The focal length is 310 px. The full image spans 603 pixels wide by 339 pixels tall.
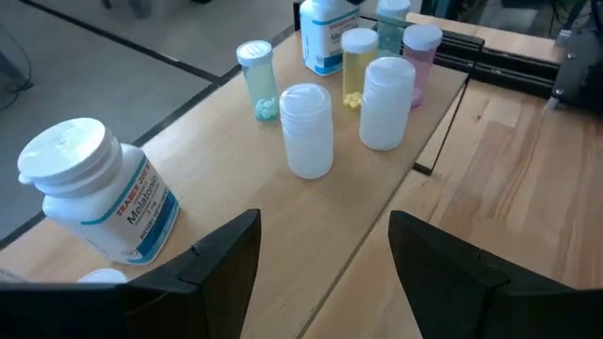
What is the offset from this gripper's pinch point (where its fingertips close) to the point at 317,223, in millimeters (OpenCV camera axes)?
(-1, 14, 87)

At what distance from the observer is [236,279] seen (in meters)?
0.08

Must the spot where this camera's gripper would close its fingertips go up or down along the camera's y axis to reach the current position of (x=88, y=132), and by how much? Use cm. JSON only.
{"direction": "up", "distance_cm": 3.8}

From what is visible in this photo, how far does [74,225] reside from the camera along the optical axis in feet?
0.49

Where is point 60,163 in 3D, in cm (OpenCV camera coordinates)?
(-10.8, -0.4, 13.5)

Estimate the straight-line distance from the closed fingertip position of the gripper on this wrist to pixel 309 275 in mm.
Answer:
77

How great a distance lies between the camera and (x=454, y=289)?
0.227 feet

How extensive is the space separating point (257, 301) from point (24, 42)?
11.573 feet

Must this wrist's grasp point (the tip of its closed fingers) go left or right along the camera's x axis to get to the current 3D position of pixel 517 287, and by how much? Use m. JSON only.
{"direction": "right", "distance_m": 0.031}

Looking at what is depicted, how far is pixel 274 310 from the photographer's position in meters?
0.17

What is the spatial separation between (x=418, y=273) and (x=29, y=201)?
1989 mm

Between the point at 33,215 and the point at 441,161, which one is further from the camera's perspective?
the point at 33,215

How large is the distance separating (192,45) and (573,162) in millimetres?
2472

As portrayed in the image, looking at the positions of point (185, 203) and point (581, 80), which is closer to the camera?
point (185, 203)

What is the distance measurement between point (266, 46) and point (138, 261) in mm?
171

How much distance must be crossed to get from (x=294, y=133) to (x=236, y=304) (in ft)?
0.41

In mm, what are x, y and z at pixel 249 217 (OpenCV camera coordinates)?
(-17, 14, 97)

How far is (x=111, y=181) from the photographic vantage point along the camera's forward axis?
0.15 m

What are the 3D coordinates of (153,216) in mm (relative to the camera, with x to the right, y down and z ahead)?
(-89, 26, 181)

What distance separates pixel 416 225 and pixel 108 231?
5.89 inches

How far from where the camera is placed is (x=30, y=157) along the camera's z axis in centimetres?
13.8

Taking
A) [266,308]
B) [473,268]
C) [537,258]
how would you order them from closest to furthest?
[473,268] → [266,308] → [537,258]

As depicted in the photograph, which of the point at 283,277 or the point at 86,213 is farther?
the point at 283,277

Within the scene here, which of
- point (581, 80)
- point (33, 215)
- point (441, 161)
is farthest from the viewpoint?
point (33, 215)

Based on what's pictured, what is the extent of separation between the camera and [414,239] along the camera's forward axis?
3.43 inches

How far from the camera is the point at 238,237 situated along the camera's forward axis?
0.08 meters

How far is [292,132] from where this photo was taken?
18.8 cm
